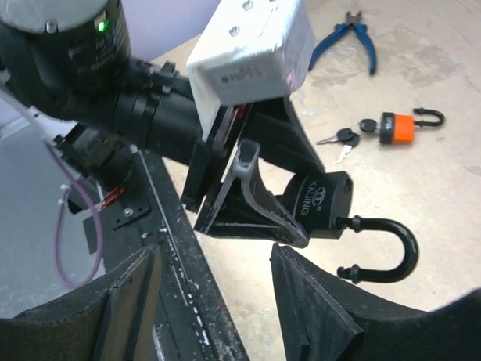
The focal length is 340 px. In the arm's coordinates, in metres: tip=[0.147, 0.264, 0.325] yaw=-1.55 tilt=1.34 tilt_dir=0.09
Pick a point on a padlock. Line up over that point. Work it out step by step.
Padlock: pixel (321, 208)
Going straight down, the gripper lands at: (291, 322)
Error right in the image ≈ 0.049 m
Error up in the image ≈ 0.054 m
Image right, in the arm's axes = (cos(yaw), sin(yaw)) = (cos(-1.55), sin(-1.55)) = (0.021, -1.000)
Image up, in the arm's axes = (-sin(yaw), cos(yaw)) = (1.000, 0.021)
Move = error right × image right + error up × image up = 0.049 × (0.021, -1.000) + 0.054 × (1.000, 0.021) = (0.055, -0.048) m
Goal = tip + move = (0.147, 0.264) + (0.055, -0.048) = (0.202, 0.216) m
Distance to move = √(0.055² + (-0.048)²) = 0.073 m
Already lined up (within 0.02 m)? 0.073 ≥ 0.02, so no
